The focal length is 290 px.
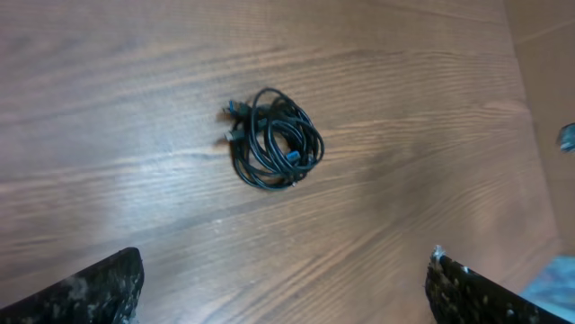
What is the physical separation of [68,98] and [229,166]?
0.539 feet

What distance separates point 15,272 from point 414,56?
2.065ft

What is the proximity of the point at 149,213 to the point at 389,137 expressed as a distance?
376 millimetres

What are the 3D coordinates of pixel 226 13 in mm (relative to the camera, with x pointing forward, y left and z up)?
(359, 76, 185)

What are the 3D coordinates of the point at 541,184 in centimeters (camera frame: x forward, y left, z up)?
(78.3, -68.6, -5.8)

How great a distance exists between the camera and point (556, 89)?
2.487 ft

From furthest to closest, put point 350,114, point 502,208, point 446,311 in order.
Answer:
1. point 502,208
2. point 350,114
3. point 446,311

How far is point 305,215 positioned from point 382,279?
16.9 centimetres

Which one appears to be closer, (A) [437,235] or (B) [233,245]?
(B) [233,245]

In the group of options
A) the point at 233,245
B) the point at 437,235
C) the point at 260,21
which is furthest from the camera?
the point at 437,235

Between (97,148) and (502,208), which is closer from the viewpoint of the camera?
(97,148)

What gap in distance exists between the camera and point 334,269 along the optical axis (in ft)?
1.294

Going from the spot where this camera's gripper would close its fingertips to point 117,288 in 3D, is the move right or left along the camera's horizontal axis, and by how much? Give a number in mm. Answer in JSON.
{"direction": "left", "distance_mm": 47}

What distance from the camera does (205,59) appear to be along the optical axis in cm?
33.7

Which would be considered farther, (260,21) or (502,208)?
(502,208)

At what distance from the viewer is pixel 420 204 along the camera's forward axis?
0.506 metres

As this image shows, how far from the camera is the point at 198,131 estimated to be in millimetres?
322

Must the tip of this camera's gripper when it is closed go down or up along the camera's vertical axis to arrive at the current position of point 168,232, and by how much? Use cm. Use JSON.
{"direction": "down", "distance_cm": 3.7}

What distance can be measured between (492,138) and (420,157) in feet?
0.949

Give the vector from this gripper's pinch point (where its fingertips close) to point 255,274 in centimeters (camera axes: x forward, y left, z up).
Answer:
(24.1, 3.7, -9.5)

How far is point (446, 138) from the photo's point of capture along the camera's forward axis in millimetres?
575

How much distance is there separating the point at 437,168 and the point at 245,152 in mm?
390

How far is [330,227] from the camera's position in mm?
400

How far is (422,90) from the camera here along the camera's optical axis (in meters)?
0.551

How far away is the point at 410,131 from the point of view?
516 millimetres

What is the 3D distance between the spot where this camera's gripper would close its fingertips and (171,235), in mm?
236

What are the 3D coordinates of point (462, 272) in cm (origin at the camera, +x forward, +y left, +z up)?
(7.8, -4.7, -2.9)
